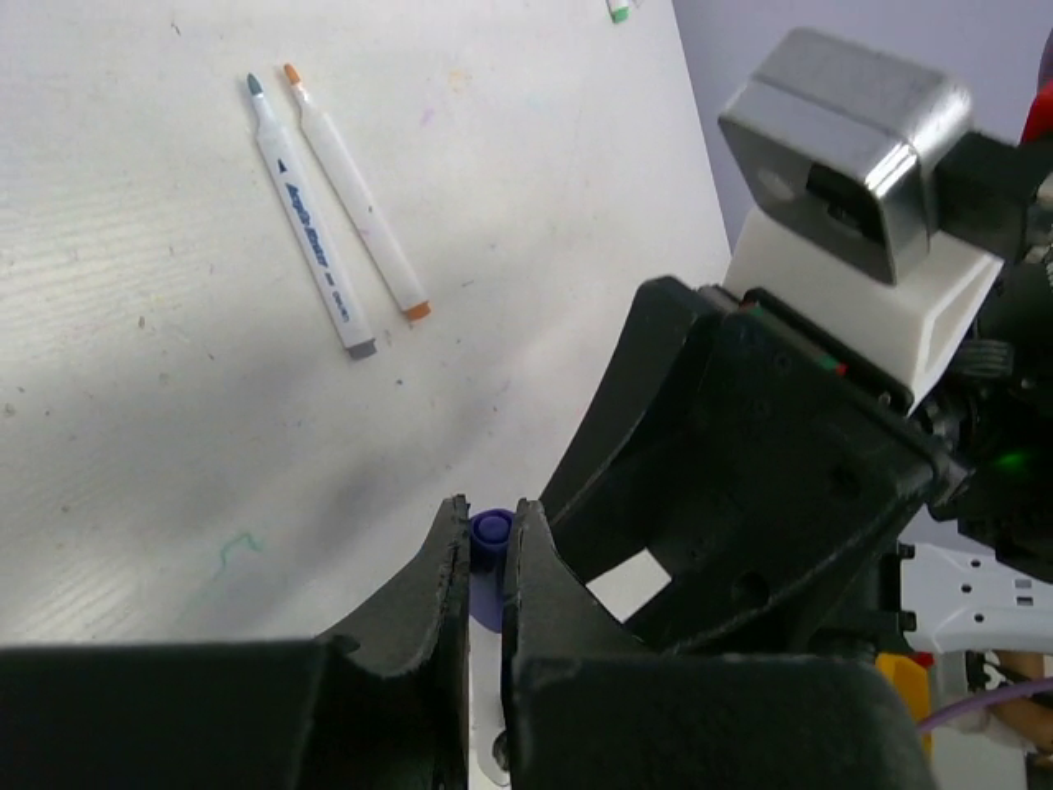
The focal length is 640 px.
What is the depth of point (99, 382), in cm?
19.1
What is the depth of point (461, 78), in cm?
33.5
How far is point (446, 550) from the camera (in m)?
0.108
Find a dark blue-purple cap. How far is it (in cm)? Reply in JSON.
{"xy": [491, 527], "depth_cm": 12.4}
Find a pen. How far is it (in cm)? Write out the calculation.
Location: (272, 139)
Edges: (247, 79), (365, 356)
Size in pixels = √((365 - 247)² + (356 - 79)²) = 301 px
Physical size ≈ 11.0 cm
Distance from the camera = focal length × physical size / size in pixels = 640 × 11.0 / 301 = 23.4 cm
